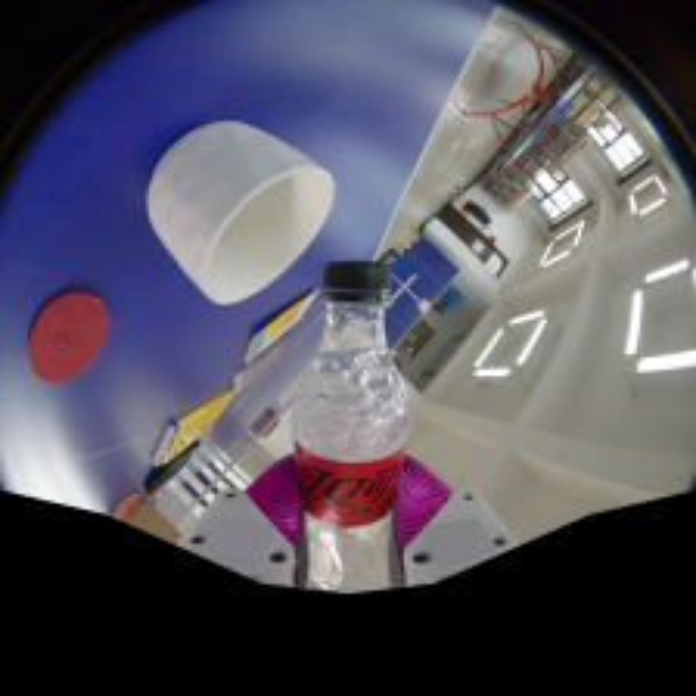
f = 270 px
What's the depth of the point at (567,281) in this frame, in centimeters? 434.9
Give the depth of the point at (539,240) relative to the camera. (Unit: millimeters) 7539
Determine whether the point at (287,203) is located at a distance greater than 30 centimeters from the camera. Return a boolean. False
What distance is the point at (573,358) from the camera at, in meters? 2.716
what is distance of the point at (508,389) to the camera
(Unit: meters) 4.632
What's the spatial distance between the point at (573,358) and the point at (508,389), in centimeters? 203.4
